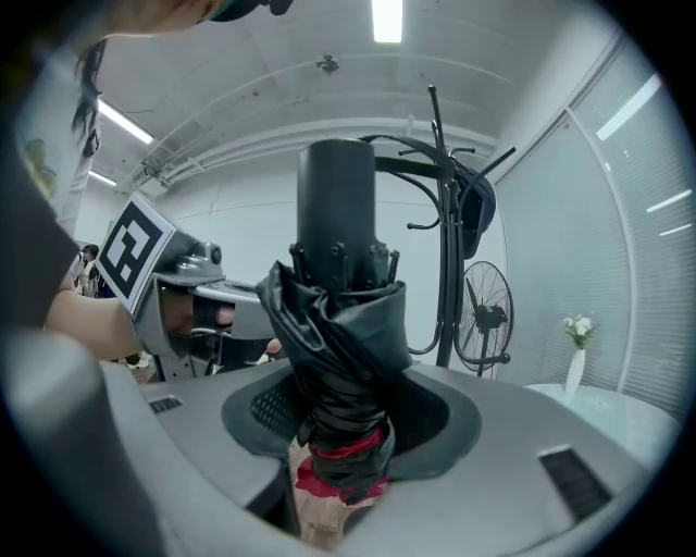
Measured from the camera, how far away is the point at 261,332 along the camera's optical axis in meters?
0.116

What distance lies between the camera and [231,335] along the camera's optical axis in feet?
0.334

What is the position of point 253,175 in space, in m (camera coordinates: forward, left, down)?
(2.107, 1.486, -1.558)

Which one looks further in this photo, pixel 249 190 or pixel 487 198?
pixel 249 190

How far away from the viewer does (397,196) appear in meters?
1.785

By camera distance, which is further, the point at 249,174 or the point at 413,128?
the point at 249,174

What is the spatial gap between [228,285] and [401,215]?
1.897m

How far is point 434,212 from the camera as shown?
170.3 cm

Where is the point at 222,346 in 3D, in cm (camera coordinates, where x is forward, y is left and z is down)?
(13.0, 12.5, 7.0)

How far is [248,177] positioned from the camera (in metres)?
2.120

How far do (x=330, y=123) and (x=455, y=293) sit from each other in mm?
2006

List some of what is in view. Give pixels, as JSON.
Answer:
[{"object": "folded black fabric umbrella", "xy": [339, 325]}]

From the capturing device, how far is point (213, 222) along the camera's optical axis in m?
2.121

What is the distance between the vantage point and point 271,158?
82.40 inches

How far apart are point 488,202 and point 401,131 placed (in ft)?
5.539

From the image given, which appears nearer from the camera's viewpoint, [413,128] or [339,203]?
[339,203]

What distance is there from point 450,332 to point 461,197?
13.05 inches

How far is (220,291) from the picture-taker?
10.1 cm
